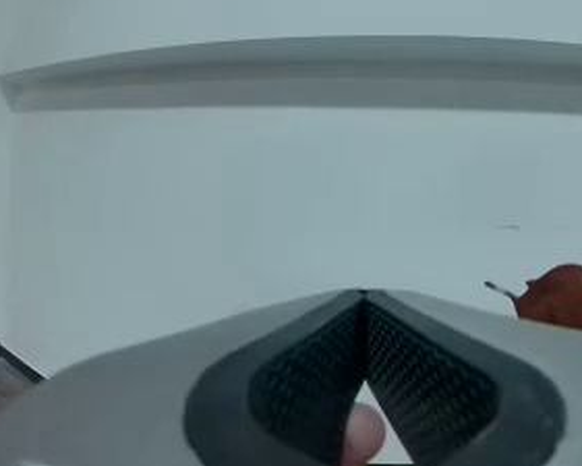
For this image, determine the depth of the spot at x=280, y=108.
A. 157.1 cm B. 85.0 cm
B
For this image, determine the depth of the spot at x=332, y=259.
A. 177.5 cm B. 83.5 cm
B
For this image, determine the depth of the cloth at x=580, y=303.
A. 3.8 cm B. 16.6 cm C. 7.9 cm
B
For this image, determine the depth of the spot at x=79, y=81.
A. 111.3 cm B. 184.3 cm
A
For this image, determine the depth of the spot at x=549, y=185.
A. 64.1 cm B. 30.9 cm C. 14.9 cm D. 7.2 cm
A
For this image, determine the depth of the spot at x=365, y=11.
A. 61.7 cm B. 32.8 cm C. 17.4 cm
A
